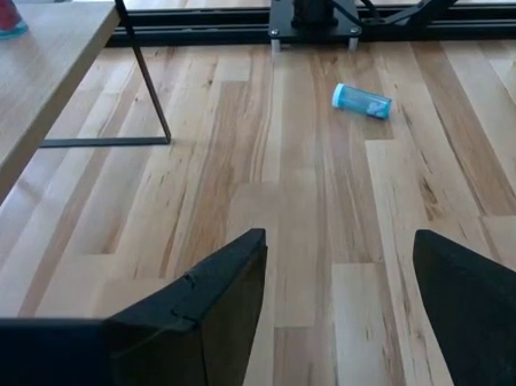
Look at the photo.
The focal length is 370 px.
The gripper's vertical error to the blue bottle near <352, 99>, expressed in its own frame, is 0.2 cm up.
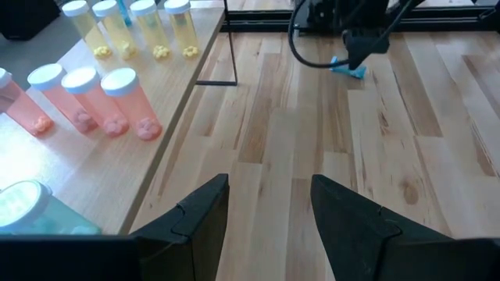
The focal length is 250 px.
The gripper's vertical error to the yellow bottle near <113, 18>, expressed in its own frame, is 9.1 cm up.
